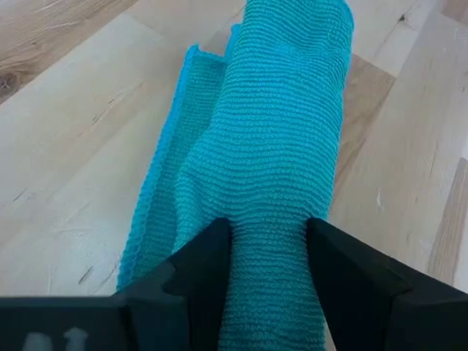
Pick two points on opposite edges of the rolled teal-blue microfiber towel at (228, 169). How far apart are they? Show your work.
Actual size ≈ 6.8 cm
Edge pixels: (152, 162), (332, 179)
Size in pixels = √((332 − 152)² + (179 − 162)²) = 181 px
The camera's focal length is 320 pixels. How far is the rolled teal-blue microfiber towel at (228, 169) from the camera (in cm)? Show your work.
Depth = focal length × actual size / size in pixels = 320 × 6.8 / 181 = 12.0 cm
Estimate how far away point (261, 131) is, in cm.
11.8
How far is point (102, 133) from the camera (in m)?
0.118
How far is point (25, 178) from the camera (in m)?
0.107
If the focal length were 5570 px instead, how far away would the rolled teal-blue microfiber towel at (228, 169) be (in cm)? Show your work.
Depth = focal length × actual size / size in pixels = 5570 × 6.8 / 181 = 209.3 cm
